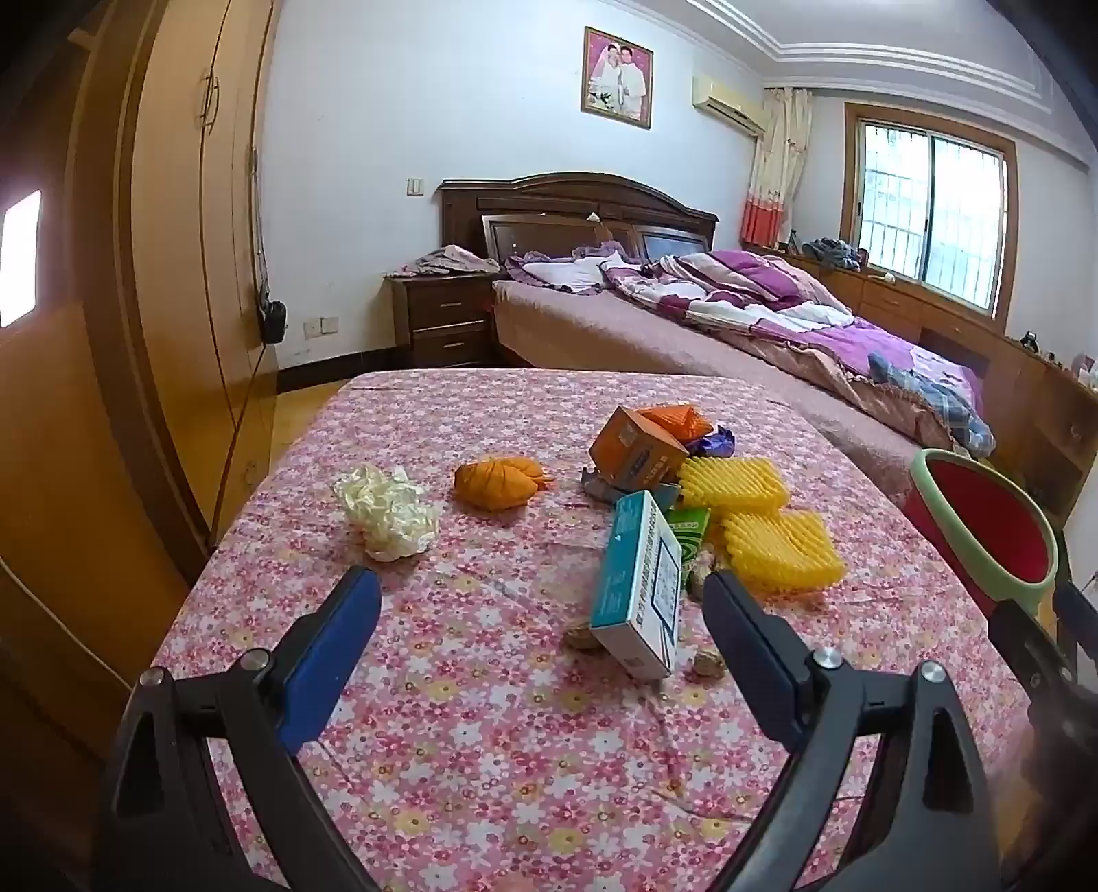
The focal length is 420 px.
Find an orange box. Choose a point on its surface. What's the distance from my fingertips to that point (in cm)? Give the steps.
Where the fingertips would meet: pixel (543, 563), depth ≈ 13.1 cm
Orange box: pixel (635, 453), depth ≈ 27.7 cm
Ahead = object depth - fingertip depth = 27.7 - 13.1 = 14.6 cm
Right of the fingertips ≈ 6.1 cm
Down from the fingertips ≈ -3.5 cm
Total distance = √(ahead² + right² + down²) = √(14.6² + 6.1² + (-3.5)²) = 16.2 cm
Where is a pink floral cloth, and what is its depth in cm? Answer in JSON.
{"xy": [478, 754], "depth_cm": 14.2}
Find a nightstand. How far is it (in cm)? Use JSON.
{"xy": [440, 314], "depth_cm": 176.9}
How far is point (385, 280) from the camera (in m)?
1.871
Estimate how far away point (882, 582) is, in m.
0.217
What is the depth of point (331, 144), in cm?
138.7
